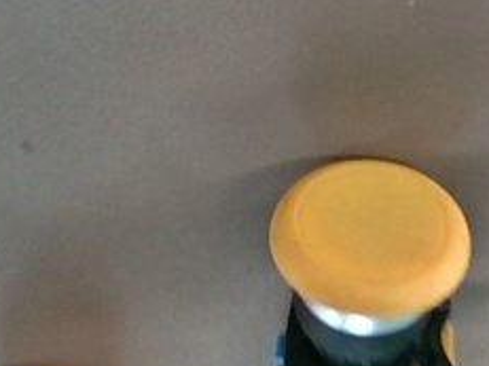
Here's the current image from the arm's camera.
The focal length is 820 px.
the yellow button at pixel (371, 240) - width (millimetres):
38
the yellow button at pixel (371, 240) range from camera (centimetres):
16
